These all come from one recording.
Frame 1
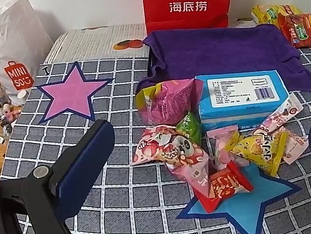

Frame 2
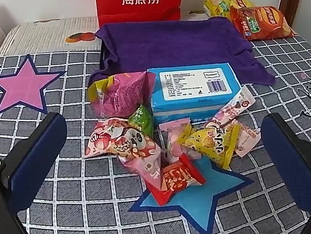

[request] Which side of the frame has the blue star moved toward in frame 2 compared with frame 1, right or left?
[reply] left
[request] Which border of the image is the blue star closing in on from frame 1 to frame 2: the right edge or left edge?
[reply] left edge
